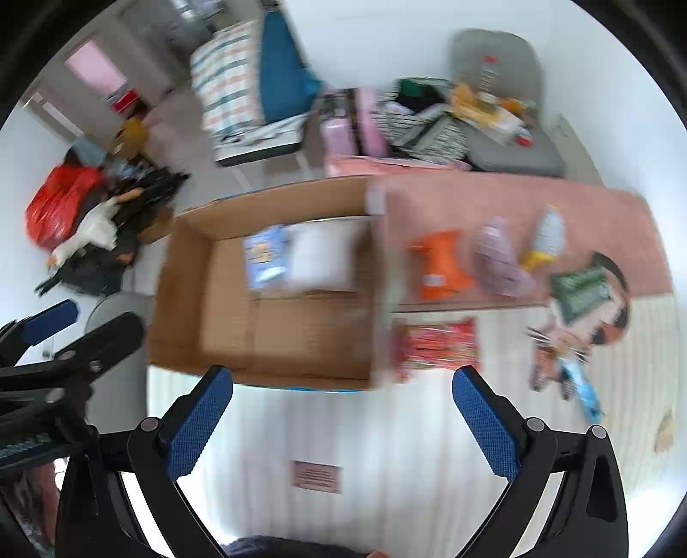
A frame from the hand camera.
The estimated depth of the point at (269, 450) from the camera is 355 millimeters.
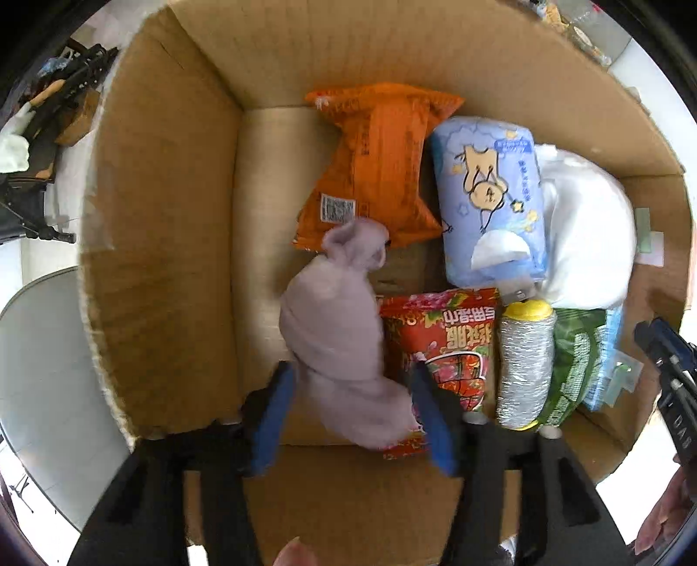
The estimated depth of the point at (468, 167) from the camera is 119 millimeters.
